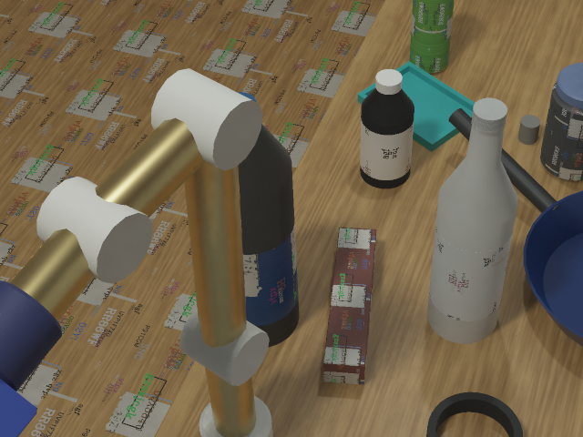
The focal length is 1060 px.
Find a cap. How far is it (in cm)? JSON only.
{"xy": [528, 129], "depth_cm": 132.5}
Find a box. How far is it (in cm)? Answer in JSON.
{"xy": [350, 307], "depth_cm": 113.4}
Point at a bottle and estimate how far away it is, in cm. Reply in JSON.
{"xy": [473, 234], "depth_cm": 101.1}
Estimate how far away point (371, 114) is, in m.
1.23
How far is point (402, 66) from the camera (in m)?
1.44
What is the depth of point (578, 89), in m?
1.21
